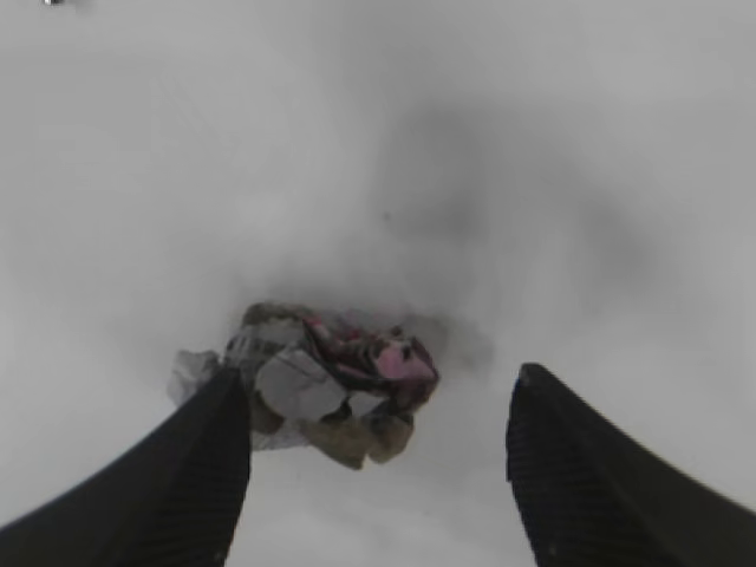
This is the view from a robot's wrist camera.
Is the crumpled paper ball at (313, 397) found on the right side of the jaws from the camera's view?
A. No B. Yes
A
